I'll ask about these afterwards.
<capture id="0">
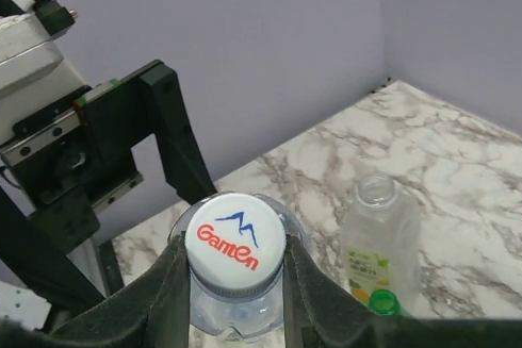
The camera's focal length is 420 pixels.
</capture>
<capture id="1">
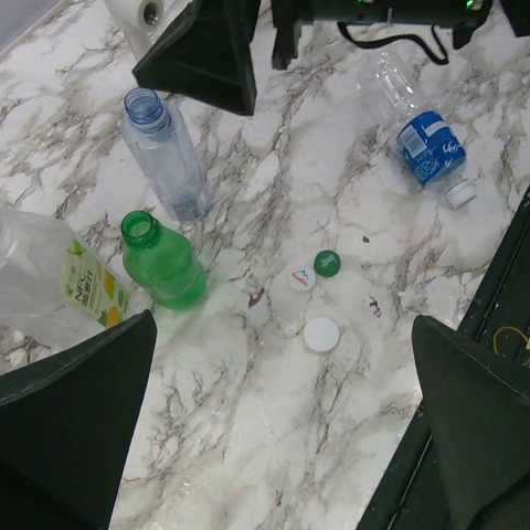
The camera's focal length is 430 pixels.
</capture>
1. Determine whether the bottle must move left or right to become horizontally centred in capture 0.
left
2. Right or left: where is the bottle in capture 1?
left
